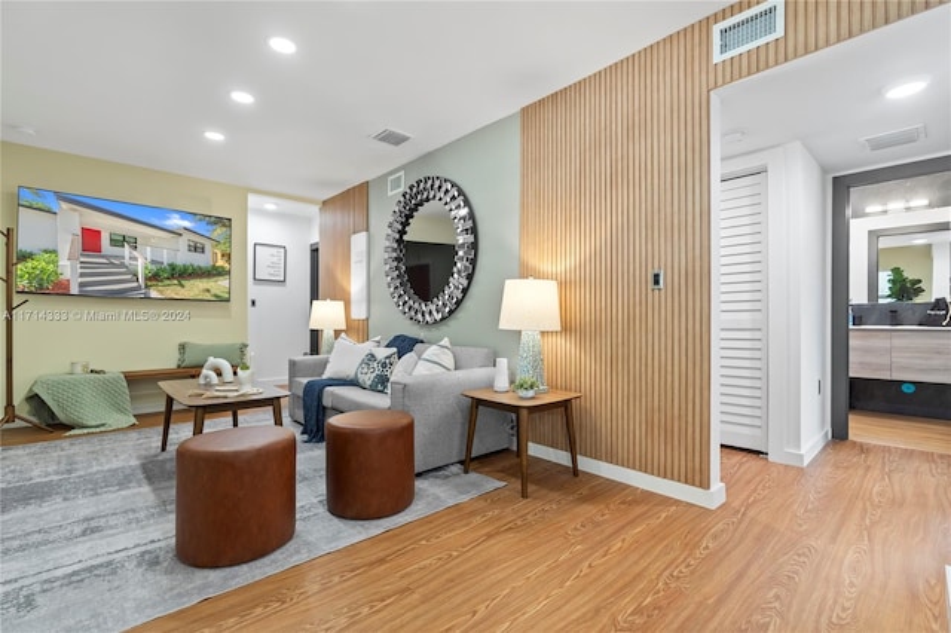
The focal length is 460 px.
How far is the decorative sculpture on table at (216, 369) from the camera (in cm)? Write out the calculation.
Endpoints: (198, 376), (235, 376)
Actual span: about 27.2 cm
Span in pixels = 235 - 198 = 37 px
Distance = focal length * actual span / span in pixels = 460 * 27.2 / 37 = 338.2 cm
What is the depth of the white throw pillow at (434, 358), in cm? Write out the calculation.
Endpoints: (413, 369), (455, 369)
Actual span: about 32.5 cm
Span in pixels = 455 - 413 = 42 px
Distance = focal length * actual span / span in pixels = 460 * 32.5 / 42 = 356.0 cm
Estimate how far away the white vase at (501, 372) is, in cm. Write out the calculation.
Endpoints: (501, 357), (501, 392)
Actual span: about 23.6 cm
Span in pixels = 392 - 357 = 35 px
Distance = focal length * actual span / span in pixels = 460 * 23.6 / 35 = 310.2 cm
